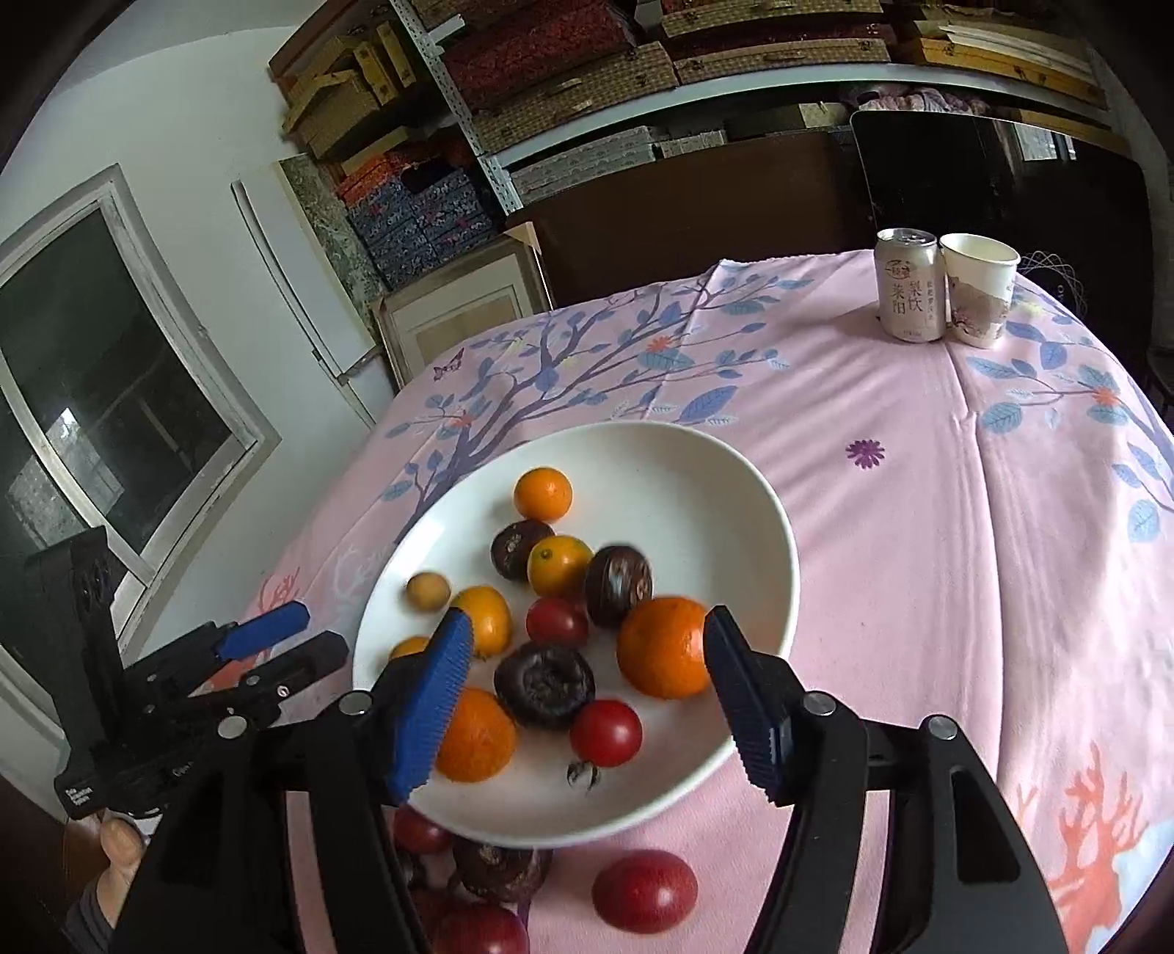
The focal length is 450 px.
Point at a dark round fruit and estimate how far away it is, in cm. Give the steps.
Position in the image: (619, 576)
Endpoints: (585, 612), (643, 555)
Size in pixels = sqrt((643 - 585)**2 + (612 - 555)**2) = 81 px
True size ~ 3.8 cm
Distance = focal length * true size / size in pixels = 450 * 3.8 / 81 = 21.1 cm
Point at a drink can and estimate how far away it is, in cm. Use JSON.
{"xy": [910, 282], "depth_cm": 26.0}
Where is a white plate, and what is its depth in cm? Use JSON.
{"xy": [696, 498], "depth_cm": 25.0}
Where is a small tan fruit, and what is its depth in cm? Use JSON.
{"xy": [427, 591], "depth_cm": 27.2}
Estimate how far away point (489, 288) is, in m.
1.168
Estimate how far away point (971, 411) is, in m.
0.223
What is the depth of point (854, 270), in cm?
40.5
